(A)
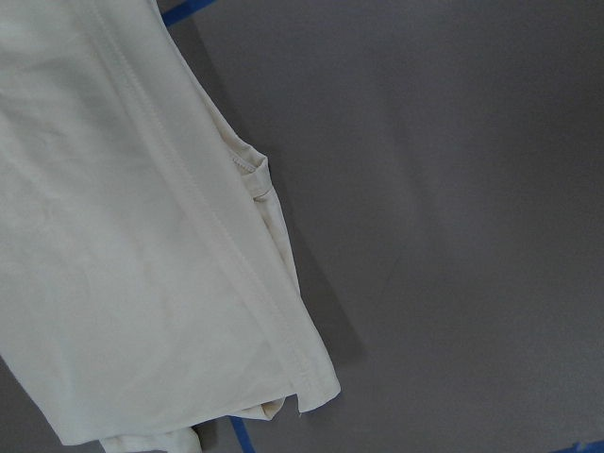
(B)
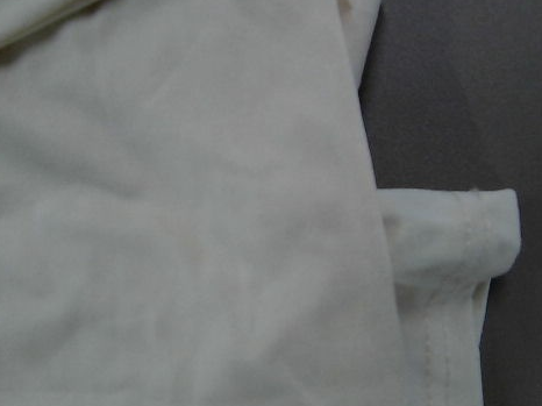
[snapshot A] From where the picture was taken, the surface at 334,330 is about thirty-two centimetres away.
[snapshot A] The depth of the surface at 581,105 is twenty-eight centimetres.
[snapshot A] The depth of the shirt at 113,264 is thirty-four centimetres.
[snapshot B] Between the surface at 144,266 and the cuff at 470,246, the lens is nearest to the cuff at 470,246.
